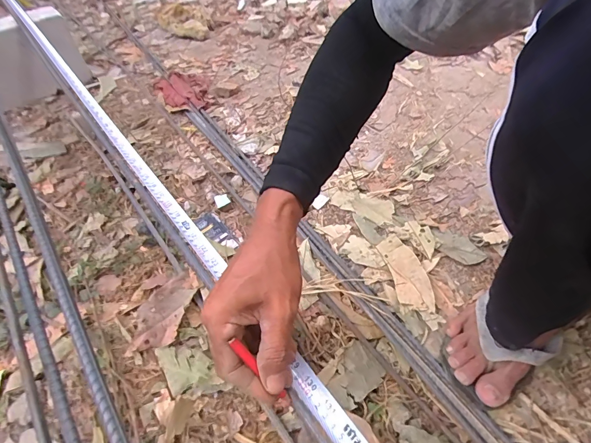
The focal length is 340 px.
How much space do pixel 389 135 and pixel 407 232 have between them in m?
0.260

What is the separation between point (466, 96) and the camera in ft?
2.718

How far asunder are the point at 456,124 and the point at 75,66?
102.1 centimetres

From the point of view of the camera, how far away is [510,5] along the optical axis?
0.241m

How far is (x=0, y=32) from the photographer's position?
0.813 metres

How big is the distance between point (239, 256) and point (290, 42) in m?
1.023

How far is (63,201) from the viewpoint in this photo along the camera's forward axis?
2.353 ft

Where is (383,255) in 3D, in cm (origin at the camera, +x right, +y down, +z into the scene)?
(14.6, 5.7, 57.5)

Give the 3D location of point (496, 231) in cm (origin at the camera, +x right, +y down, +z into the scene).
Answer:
(33.1, 1.7, 56.6)

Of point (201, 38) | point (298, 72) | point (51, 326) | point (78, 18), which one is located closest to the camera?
point (51, 326)

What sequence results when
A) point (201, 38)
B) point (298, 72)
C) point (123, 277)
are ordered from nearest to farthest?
point (123, 277), point (298, 72), point (201, 38)

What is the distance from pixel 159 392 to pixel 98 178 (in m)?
0.482

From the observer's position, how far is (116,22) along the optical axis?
124.5cm

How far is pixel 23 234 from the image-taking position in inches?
25.74

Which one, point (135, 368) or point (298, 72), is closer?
point (135, 368)

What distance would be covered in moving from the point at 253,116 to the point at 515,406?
759 mm

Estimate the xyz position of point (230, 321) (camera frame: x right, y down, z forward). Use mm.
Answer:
(-50, 77, 264)

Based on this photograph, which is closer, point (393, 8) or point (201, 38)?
point (393, 8)

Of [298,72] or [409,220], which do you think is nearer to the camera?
[409,220]

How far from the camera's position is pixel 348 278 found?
55.1 cm

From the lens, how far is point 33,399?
0.283 meters

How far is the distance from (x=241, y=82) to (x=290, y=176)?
771 mm

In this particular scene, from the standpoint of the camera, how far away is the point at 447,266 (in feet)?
1.839
